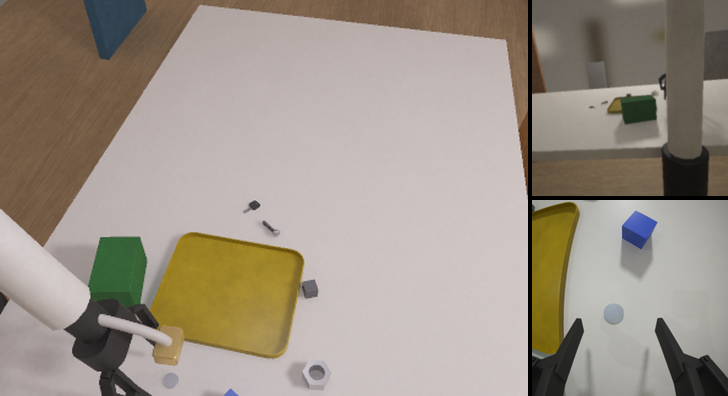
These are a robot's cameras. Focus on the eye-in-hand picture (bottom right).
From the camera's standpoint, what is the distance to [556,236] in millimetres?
121

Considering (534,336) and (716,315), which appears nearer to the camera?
(534,336)

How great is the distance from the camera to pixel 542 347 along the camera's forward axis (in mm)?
123

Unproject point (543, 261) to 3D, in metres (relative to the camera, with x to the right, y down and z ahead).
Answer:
(-0.124, -0.053, 0.121)

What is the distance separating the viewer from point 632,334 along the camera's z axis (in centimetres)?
13.6

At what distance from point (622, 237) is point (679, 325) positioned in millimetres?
138

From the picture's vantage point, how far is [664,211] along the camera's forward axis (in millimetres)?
136

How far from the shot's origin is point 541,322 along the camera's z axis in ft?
0.40

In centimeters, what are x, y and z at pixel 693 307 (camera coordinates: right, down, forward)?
(9.1, 1.3, 14.2)

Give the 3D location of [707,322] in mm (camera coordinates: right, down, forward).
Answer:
(123, 39, 146)

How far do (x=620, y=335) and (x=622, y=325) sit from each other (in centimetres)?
1.4

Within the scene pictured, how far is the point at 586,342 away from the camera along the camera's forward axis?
13.2cm

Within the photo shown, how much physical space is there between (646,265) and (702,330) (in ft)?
0.43

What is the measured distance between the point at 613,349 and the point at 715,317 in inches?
6.63

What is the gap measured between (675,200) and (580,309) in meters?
0.25

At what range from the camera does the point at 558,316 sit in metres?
0.12

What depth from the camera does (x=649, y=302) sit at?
0.14 m

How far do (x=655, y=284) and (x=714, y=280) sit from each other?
10.8cm

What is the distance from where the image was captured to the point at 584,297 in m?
0.13
